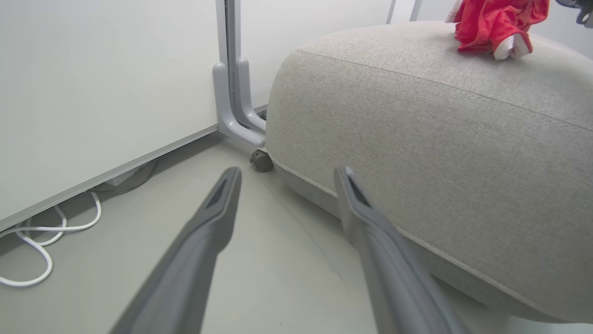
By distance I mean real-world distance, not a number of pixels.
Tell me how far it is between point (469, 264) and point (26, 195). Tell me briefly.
Approximately 0.697 meters.
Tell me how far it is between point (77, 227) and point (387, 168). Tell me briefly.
Approximately 0.576 meters.
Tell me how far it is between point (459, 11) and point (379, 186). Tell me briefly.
Approximately 0.260 meters.
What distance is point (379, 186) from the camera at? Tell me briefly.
Maybe 0.369 meters.
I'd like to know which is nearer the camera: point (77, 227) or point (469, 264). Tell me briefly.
The closer one is point (469, 264).
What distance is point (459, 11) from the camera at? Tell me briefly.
I'd estimate 0.313 meters.
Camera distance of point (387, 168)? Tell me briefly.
I'd say 0.348 meters.
